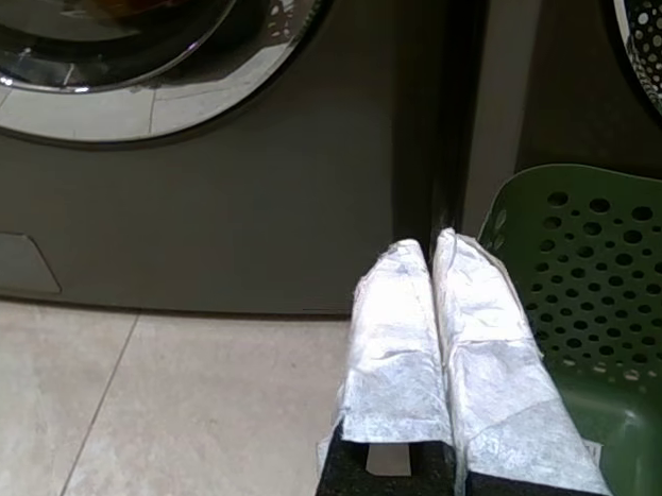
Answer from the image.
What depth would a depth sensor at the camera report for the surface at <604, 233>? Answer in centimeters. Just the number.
64.9

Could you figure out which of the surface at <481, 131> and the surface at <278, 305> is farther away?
surface at <278, 305>

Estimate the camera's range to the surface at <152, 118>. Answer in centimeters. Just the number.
66.7

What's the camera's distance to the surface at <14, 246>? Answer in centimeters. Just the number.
84.6

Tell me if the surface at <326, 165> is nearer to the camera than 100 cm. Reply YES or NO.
YES

